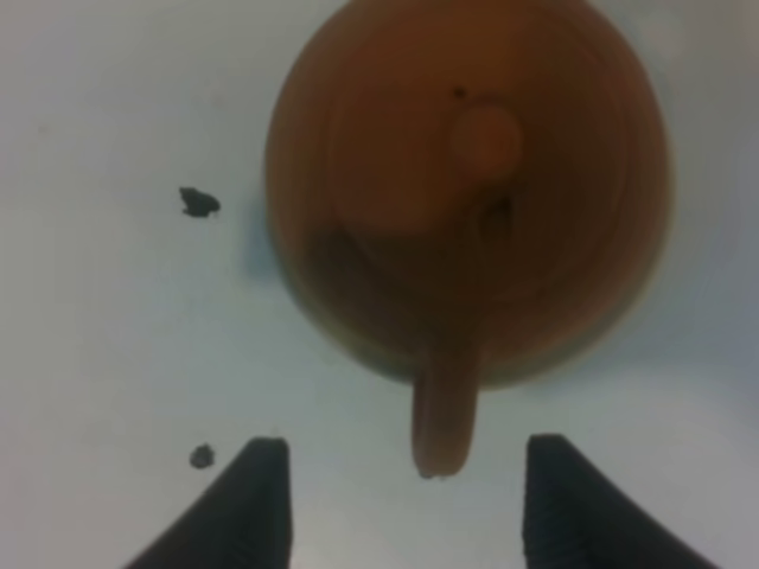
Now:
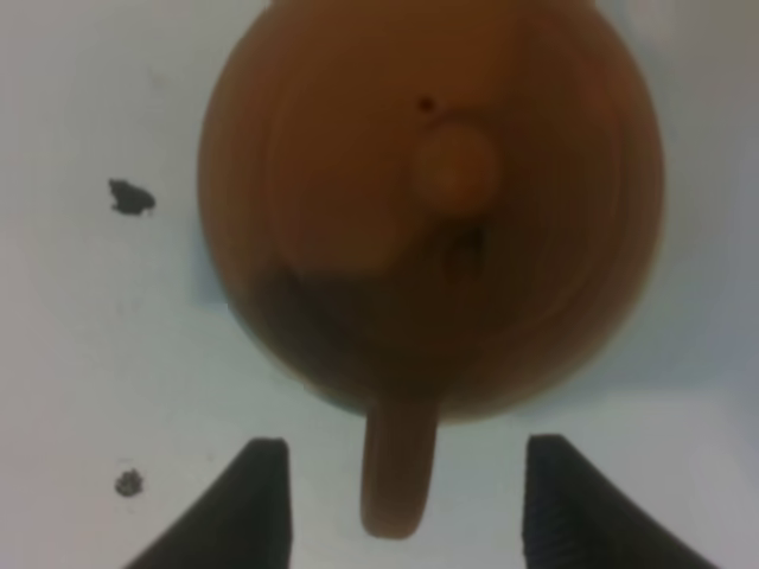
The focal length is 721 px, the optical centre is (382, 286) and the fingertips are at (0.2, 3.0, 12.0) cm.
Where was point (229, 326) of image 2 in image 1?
[285, 312]
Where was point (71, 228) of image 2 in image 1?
[147, 231]
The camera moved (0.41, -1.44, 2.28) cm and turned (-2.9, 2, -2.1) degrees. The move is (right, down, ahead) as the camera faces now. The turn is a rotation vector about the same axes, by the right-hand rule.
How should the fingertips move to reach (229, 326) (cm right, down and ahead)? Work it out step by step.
In image 1: (285, 312)
Lens distortion: small
With the camera's turn undone = (285, 312) rotated by (2.9, -2, 2.1) degrees = (259, 271)
Parallax in y = 271 - 326 = -55 px
Pixels from centre = 271 - 286 = -15 px
Depth = (focal length × move down - pixels from centre × move ahead) / parallax = (721 × (-1.44) - (-15) × 2.28) / (-55) = (-1038.24 - (-34.2)) / (-55) = -1004.04 / (-55) = 18.3 cm
Right of the camera = (x - centre x) × depth / focal length = (229 - 382) × 18.3 / 721 = -3.9 cm
Down from the camera = (y - centre y) × depth / focal length = (326 - 286) × 18.3 / 721 = 1.0 cm
Offset = (right, down, depth) - fingertips = (-3.9, 1.0, 18.3) - (0.2, 3.0, 12.0) = (-4.1, -2.0, 6.3) cm
Between the fingers? no
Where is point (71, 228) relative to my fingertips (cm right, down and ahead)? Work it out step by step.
In image 1: (147, 231)
Lens distortion: small
With the camera's turn undone = (147, 231) rotated by (2.9, -2, 2.1) degrees = (120, 184)
Parallax in x = 120 - 71 = 49 px
Pixels from centre = 120 - 382 = -262 px
Depth = (focal length × move right - pixels from centre × move ahead) / parallax = (721 × 0.41 - (-262) × 2.28) / 49 = (295.61 - (-597.36)) / 49 = 892.97 / 49 = 18.2 cm
Right of the camera ≈ -7.7 cm
Down from the camera ≈ -1.5 cm
Offset = (right, down, depth) - fingertips = (-7.7, -1.5, 18.2) - (0.2, 3.0, 12.0) = (-7.9, -4.5, 6.2) cm
Between the fingers? no
